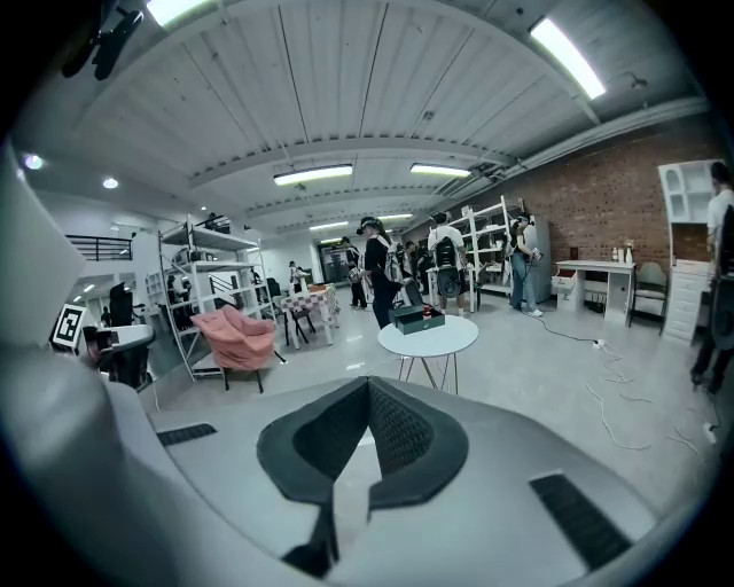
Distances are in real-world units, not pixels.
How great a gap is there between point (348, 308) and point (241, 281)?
2.656 m

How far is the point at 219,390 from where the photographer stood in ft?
4.921

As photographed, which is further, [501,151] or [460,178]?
[460,178]

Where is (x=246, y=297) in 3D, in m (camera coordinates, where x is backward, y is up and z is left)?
(-3.514, -0.132, 2.820)

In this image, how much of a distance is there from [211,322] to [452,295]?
317.1cm

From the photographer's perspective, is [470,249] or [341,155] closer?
[341,155]

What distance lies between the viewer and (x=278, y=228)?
202.85 inches

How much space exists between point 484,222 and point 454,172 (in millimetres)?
1869

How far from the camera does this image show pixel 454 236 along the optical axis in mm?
2266

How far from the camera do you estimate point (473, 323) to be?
83.4 cm

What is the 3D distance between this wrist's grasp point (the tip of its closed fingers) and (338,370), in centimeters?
192.0

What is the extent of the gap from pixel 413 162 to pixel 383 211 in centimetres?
250.5

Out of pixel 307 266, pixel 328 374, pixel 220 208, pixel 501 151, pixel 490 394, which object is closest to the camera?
pixel 490 394

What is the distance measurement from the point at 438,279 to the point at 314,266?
13.492ft

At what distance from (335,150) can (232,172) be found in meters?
1.577

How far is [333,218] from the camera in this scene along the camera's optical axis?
5351 millimetres

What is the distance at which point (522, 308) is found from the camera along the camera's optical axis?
2417 mm

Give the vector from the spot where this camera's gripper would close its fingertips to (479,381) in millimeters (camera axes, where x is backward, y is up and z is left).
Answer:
(-1138, -717, -964)

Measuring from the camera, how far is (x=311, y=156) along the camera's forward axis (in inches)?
82.40

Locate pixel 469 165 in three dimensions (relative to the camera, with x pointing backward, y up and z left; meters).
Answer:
(-2.974, 2.755, -2.204)

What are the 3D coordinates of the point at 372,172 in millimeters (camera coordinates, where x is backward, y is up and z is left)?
(-3267, 2539, -77)

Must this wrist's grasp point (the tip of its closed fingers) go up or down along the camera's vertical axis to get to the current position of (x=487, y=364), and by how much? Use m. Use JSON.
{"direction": "down", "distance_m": 0.652}

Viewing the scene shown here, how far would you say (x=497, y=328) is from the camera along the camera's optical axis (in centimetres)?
202.8

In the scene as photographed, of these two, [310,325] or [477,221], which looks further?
[477,221]

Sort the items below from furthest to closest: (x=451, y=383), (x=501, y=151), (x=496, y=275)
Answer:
(x=496, y=275) > (x=501, y=151) > (x=451, y=383)

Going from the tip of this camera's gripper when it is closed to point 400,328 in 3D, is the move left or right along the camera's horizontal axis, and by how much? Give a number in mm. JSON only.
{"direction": "right", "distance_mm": 180}

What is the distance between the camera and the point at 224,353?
56.80 inches
